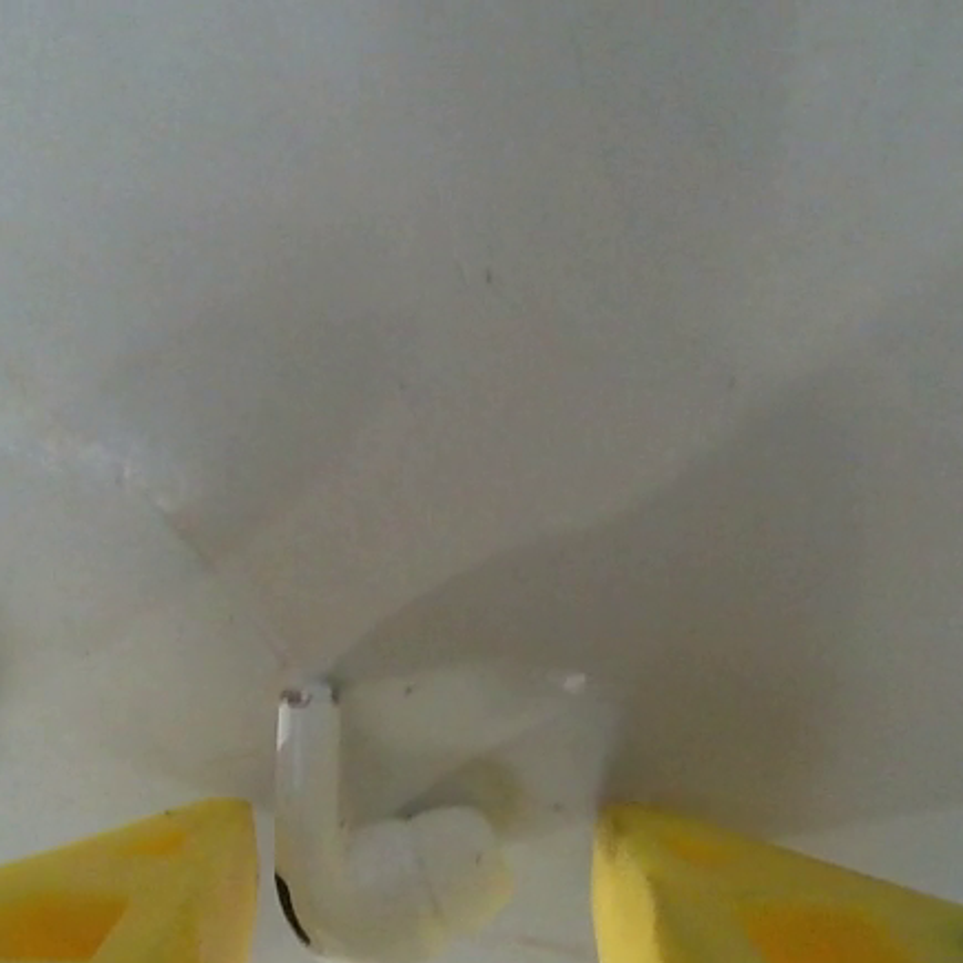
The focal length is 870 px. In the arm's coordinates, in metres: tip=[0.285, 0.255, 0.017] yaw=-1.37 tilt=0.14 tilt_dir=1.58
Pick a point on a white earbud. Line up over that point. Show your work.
White earbud: pixel (384, 886)
Going straight down, the gripper lands at: (424, 842)
Gap right in the picture ~ -0.003 m
Gap up in the picture ~ 0.001 m
Picture right, in the arm's axes = (cos(yaw), sin(yaw)) = (cos(-1.37), sin(-1.37)) = (0.199, -0.980)
Picture up, in the arm's axes = (-sin(yaw), cos(yaw)) = (0.980, 0.199)
Move = gap right * picture right + gap up * picture up = -0.003 * (0.199, -0.980) + 0.001 * (0.980, 0.199) = (0.000, 0.003) m
New position = tip + move = (0.285, 0.255) + (0.000, 0.003) = (0.285, 0.258) m
Length of the move = sqrt(0.000**2 + 0.003**2) = 0.003 m
Already lined up (within 0.02 m)? 0.003 < 0.02, so yes
